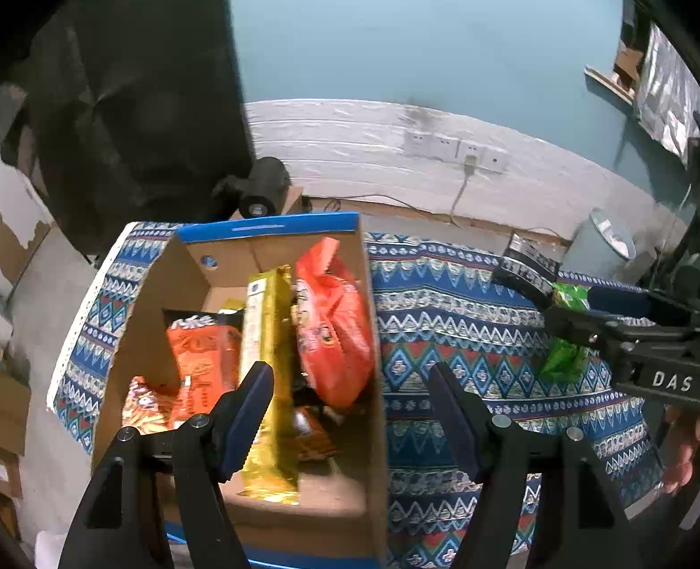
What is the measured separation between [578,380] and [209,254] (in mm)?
529

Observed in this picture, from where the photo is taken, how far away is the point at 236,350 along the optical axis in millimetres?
209

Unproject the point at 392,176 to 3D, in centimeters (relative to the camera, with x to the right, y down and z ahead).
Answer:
(14.3, -36.1, 87.0)

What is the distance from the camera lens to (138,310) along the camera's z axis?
21.0cm

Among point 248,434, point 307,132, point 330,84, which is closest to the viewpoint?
point 248,434

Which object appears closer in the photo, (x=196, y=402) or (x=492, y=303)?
(x=196, y=402)

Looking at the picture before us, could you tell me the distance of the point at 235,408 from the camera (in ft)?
0.25

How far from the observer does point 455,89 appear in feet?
1.92

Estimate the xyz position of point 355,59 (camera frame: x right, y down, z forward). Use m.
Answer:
(0.016, -0.609, 0.561)

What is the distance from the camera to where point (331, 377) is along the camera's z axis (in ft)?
0.60

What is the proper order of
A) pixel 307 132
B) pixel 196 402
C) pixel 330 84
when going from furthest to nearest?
pixel 307 132 → pixel 330 84 → pixel 196 402

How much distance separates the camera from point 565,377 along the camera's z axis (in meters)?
0.27

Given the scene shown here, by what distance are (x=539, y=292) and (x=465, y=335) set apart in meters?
0.14

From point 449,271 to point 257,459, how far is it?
31.0 cm

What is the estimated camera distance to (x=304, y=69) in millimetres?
596

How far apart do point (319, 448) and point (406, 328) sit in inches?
6.56

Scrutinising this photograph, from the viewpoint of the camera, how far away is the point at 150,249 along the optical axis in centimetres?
37.8

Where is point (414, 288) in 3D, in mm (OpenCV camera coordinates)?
(79, 4, 334)

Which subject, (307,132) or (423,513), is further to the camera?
(307,132)

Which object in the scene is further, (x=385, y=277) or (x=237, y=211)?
(x=237, y=211)

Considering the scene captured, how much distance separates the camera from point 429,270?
0.34 m

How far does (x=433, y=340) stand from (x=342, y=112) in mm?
716

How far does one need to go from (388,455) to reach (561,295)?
0.926ft
